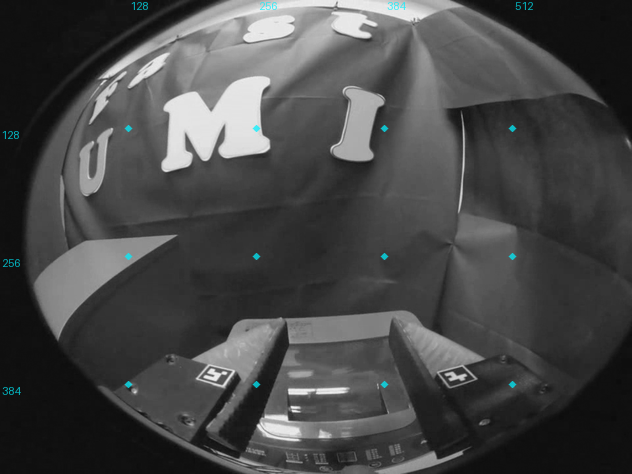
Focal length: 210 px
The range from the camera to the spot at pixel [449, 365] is 6.7 cm.
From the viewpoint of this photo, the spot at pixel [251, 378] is 7.0 cm away.
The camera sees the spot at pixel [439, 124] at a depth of 52.4 cm.
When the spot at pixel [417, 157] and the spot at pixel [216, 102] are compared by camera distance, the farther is the spot at pixel [417, 157].
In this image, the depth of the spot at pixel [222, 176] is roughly 54.6 cm.
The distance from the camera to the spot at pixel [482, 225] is 53.4 cm.
